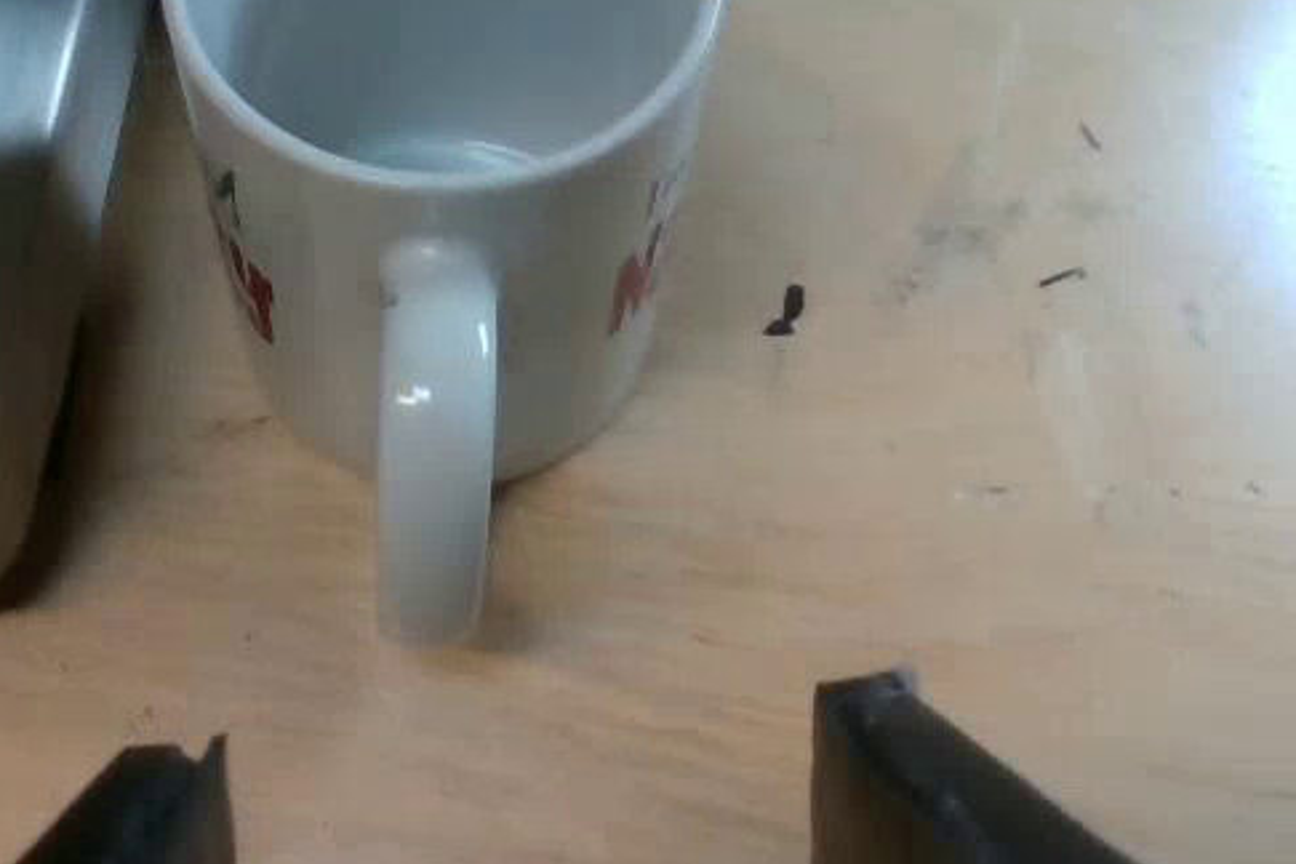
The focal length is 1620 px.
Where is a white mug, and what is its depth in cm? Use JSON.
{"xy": [444, 65], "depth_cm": 30.4}
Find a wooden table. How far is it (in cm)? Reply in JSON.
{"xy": [1030, 332], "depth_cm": 32.4}
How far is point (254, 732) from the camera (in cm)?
28.5
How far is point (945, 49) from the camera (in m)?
0.355
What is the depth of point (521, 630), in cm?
29.4
